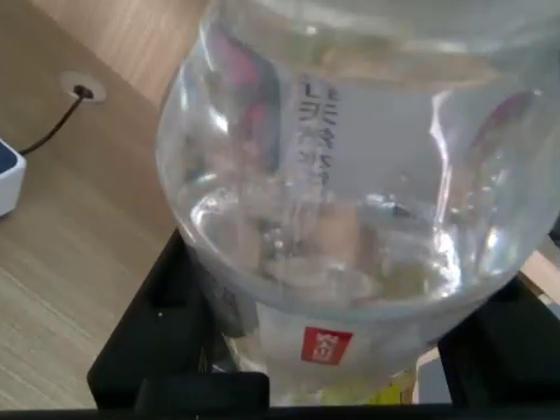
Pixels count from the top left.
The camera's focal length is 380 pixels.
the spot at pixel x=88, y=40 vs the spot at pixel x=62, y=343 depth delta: 9.4 inches.
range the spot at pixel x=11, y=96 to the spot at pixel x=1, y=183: 7.7 inches.
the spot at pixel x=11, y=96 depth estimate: 17.6 inches.
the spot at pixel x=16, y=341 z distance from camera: 12.2 inches.
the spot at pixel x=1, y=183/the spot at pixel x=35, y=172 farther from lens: The spot at pixel x=35, y=172.
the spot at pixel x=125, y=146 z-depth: 20.6 inches.
